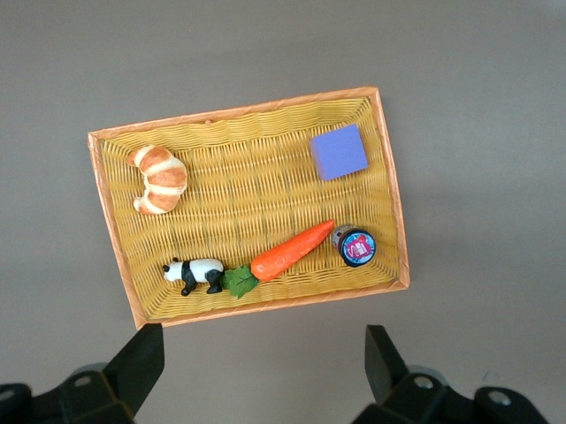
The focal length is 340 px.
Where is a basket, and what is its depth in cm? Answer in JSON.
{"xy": [256, 192], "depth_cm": 52.1}
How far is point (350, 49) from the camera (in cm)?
50.8
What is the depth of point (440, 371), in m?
0.56
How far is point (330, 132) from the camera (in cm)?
45.2
